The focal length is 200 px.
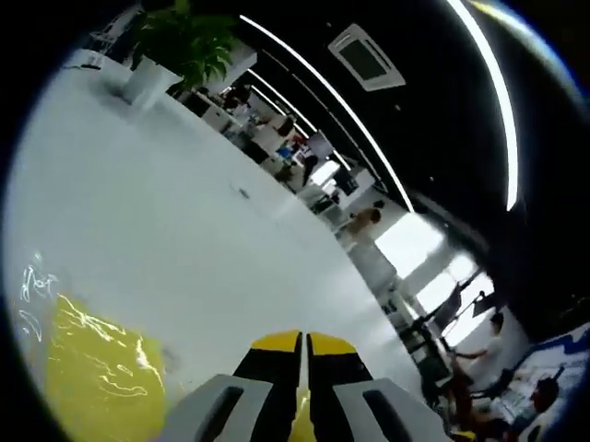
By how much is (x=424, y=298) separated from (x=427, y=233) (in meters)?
1.798

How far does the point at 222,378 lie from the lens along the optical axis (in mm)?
54

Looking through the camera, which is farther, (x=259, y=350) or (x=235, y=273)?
(x=235, y=273)

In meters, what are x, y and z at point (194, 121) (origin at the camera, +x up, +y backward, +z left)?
(0.505, -0.606, 0.466)

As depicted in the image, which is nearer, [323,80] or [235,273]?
[235,273]

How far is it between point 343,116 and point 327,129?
173.6 cm

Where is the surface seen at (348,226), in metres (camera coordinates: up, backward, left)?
(0.257, -3.510, -0.804)

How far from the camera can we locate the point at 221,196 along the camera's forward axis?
1.181ft

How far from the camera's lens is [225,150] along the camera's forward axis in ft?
2.150

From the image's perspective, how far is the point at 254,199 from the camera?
1.673ft

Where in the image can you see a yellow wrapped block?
(97, 368)

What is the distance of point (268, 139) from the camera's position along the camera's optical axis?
2315 millimetres

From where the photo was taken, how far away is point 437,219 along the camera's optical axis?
14.473 ft

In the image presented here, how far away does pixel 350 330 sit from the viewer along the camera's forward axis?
374mm

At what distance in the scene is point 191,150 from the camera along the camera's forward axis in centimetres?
38.6

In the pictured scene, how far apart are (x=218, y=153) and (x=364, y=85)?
2.636m

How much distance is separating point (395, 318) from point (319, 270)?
1828mm

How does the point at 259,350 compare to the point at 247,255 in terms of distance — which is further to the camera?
the point at 247,255
